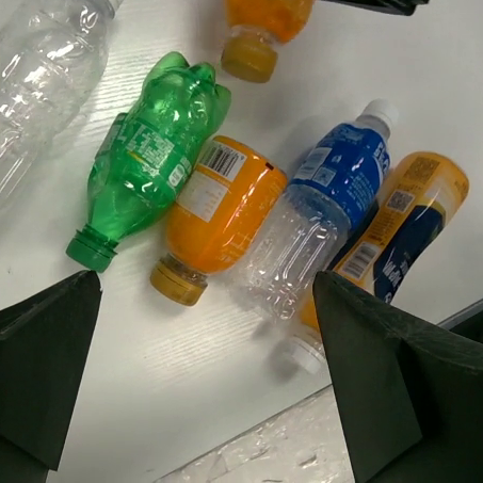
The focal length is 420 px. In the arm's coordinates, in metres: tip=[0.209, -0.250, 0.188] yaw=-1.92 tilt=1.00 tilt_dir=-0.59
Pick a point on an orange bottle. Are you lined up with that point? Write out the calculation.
Orange bottle: pixel (229, 195)
Spot straight below the gripper: (133, 270)
Gap right in the picture ≈ 0.053 m
Gap up in the picture ≈ 0.049 m
Picture right, in the arm's axes = (cos(yaw), sin(yaw)) = (cos(-1.92), sin(-1.92)) = (-0.342, -0.940)
Picture up, in the arm's axes = (-sin(yaw), cos(yaw)) = (0.940, -0.342)
Move = gap right × picture right + gap up × picture up = 0.053 × (-0.342, -0.940) + 0.049 × (0.940, -0.342) = (0.028, -0.067) m
Goal = tip + move = (0.209, -0.250) + (0.028, -0.067) = (0.237, -0.317) m
Distance to move = √(0.028² + (-0.067)²) = 0.073 m
Lined up (within 0.02 m)? 0.073 ≥ 0.02, so no
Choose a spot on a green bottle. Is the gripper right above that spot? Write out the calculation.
Green bottle: pixel (146, 158)
Spot straight below the gripper: (133, 270)
Gap right in the picture ≈ -0.001 m
Gap up in the picture ≈ 0.072 m
Picture right, in the arm's axes = (cos(yaw), sin(yaw)) = (cos(-1.92), sin(-1.92)) = (-0.342, -0.940)
Picture up, in the arm's axes = (-sin(yaw), cos(yaw)) = (0.940, -0.342)
Move = gap right × picture right + gap up × picture up = -0.001 × (-0.342, -0.940) + 0.072 × (0.940, -0.342) = (0.068, -0.024) m
Goal = tip + move = (0.209, -0.250) + (0.068, -0.024) = (0.277, -0.274) m
Distance to move = √(0.068² + (-0.024)²) = 0.072 m
Lined up (within 0.02 m)? 0.072 ≥ 0.02, so no
